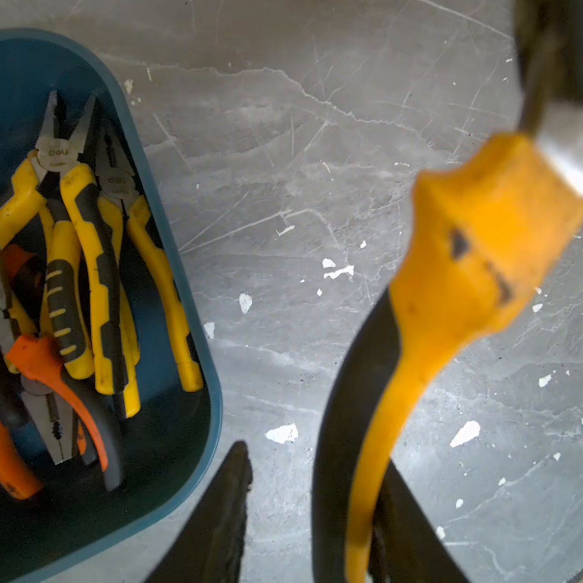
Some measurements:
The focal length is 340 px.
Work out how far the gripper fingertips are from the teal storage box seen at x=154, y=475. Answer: 14.4 centimetres.
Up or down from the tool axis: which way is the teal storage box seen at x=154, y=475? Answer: Down.
